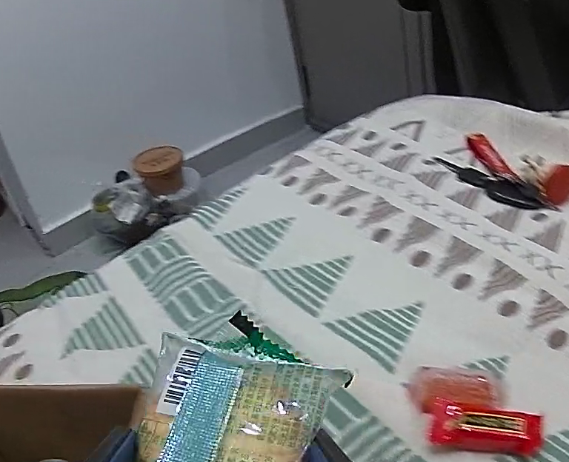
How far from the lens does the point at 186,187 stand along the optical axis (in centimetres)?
147.3

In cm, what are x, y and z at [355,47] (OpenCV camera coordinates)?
(21.1, -52.6, 151.7)

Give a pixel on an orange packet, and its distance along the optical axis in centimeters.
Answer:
(457, 386), 32.2 centimeters

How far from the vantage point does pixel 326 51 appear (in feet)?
5.350

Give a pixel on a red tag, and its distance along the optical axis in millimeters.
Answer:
(559,184), 485 millimeters

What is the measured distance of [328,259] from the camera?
47.9 centimetres

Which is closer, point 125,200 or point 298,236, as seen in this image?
point 298,236

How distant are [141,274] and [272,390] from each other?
0.398 metres

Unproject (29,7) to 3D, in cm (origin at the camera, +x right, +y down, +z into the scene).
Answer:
(-60.5, -57.4, 118.7)

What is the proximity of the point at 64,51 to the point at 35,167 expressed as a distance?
1.041 feet

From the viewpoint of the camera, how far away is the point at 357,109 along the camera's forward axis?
5.392ft

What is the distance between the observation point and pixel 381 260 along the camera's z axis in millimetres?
464

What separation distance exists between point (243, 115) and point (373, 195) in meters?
1.226

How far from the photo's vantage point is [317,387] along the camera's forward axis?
0.441 feet

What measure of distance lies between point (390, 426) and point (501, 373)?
8.6 centimetres

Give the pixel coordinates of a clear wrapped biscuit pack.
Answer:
[234,440]

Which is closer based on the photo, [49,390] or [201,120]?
[49,390]

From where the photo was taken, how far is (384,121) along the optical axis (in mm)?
667

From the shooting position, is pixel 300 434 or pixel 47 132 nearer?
pixel 300 434

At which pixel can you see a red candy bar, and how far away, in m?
[483, 426], 0.296 m

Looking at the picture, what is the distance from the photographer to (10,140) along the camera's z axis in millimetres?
1282
